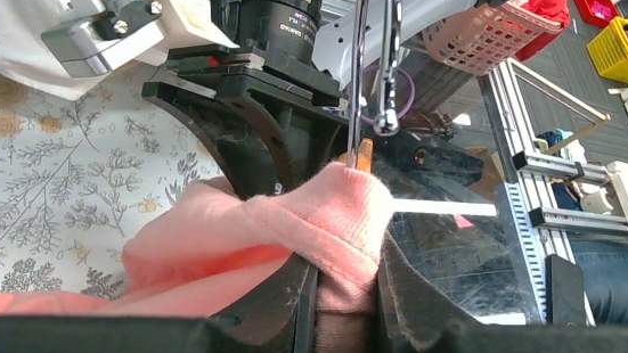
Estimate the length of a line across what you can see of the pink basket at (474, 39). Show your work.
Actual size ≈ 18.1 cm
Opposite edges: (437, 61), (528, 11)
Size in pixels = √((528 − 437)² + (61 − 11)²) = 104 px
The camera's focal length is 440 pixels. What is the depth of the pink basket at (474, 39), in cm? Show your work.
Distance = focal length × actual size ÷ size in pixels = 440 × 18.1 ÷ 104 = 76.6 cm
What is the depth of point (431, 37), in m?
0.815
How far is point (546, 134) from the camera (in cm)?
227.0
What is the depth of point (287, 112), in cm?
24.6
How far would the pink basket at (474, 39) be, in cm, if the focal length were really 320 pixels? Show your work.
Distance = focal length × actual size ÷ size in pixels = 320 × 18.1 ÷ 104 = 55.7 cm
